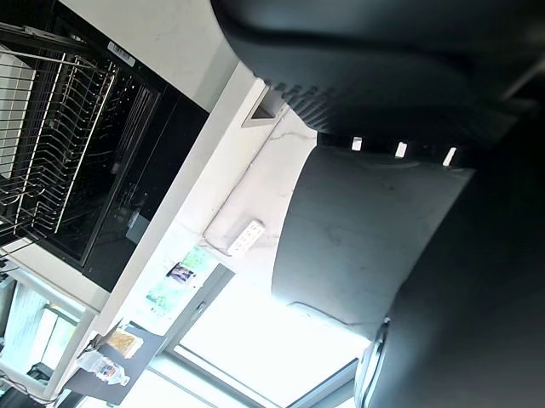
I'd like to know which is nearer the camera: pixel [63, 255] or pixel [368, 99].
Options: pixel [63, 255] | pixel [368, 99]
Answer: pixel [368, 99]
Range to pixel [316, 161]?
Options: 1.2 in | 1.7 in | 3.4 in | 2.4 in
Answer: 3.4 in
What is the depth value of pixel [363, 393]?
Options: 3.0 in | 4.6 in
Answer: 3.0 in
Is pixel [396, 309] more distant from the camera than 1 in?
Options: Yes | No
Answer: Yes
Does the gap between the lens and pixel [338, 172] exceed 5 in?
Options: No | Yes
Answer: No
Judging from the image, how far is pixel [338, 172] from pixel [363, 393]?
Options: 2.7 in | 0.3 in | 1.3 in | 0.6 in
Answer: 2.7 in
